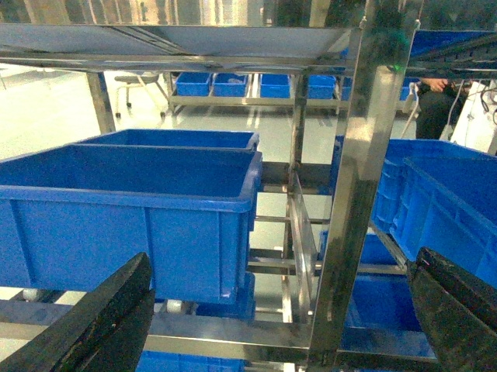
56 centimeters forward along the gripper axis — would that still leave it short of the blue crate @ [124, 209]? -> No.
For alignment with the blue crate @ [124, 209], what lateral step should the arm take? -> Left: 18.2 centimeters.
